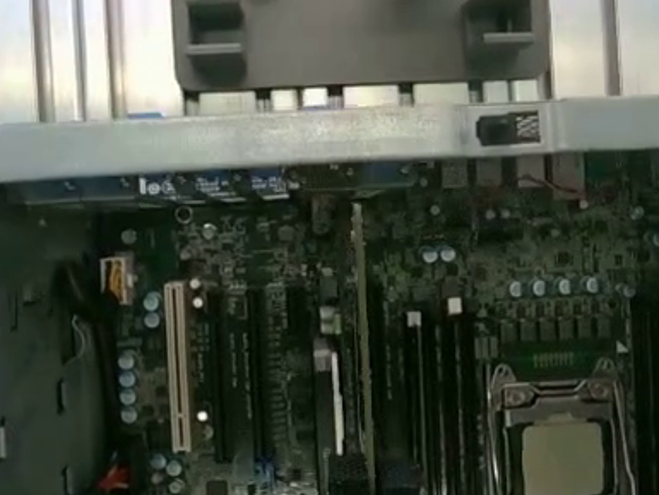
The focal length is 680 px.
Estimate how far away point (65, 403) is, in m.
0.298
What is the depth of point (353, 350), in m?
0.355
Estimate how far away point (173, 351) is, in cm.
33.9
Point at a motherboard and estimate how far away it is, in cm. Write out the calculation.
Pixel: (423, 319)
Edges: (117, 368), (633, 350)
Size in the image = √((633 - 117)² + (368 - 350)²) = 516 px
Physical size ≈ 27.3 cm
Depth = focal length · physical size / size in the image = 680 · 27.3 / 516 = 36.0 cm
